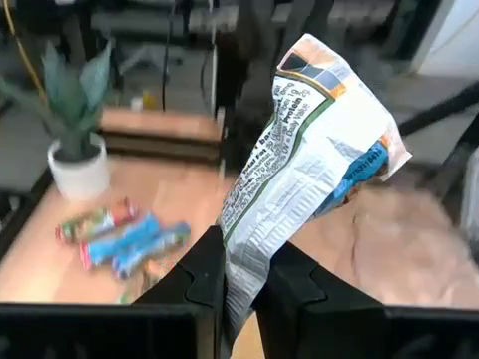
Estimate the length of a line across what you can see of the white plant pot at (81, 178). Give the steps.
Physical size ≈ 8.7 cm
Edges: (53, 173), (106, 163)
Apparent size = √((106 − 53)² + (173 − 163)²) = 54 px
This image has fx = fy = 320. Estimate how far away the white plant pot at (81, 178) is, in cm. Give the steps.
Depth = focal length × physical size / apparent size = 320 × 8.7 / 54 = 51.6 cm
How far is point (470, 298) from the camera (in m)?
0.458
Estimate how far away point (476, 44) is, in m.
2.799
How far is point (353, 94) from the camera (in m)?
0.083
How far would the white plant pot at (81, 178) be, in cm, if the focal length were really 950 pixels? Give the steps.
Depth = focal length × physical size / apparent size = 950 × 8.7 / 54 = 153.1 cm
